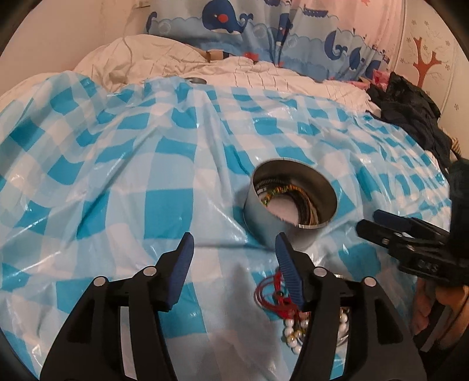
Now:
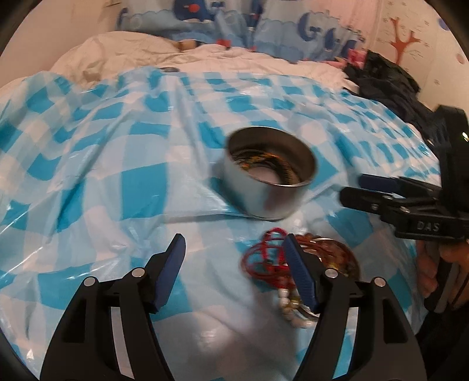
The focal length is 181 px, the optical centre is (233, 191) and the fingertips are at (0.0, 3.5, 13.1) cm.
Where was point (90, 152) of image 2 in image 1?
[115, 166]
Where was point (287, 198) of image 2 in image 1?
[306, 232]
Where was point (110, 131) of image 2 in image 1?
[136, 146]
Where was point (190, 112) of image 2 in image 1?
[217, 133]
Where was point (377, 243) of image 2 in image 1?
[382, 280]
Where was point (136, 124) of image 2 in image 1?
[162, 141]
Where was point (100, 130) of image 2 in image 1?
[126, 142]
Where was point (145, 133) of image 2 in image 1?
[171, 153]
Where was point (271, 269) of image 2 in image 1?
[281, 301]
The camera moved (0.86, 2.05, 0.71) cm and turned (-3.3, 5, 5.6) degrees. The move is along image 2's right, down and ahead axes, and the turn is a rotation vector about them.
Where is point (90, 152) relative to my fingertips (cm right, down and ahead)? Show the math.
In image 1: (115, 166)
Lens distortion: too large to triangulate
Estimated depth ~ 16.3 cm
Right of the camera ~ -17.0 cm
Down from the camera ~ -4.6 cm
From the fingertips = (right, down, depth) - fingertips = (-17.0, -4.6, 16.3) - (0.0, 3.5, 13.1) = (-17.0, -8.1, 3.2) cm
Between the fingers? no
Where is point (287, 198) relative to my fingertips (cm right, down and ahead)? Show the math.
In image 1: (306, 232)
Lens distortion: too large to triangulate
Estimated depth ~ 15.8 cm
Right of the camera ~ 4.9 cm
Down from the camera ~ 0.6 cm
From the fingertips = (right, down, depth) - fingertips = (4.9, 0.6, 15.8) - (0.0, 3.5, 13.1) = (4.9, -2.9, 2.7) cm
Between the fingers? no
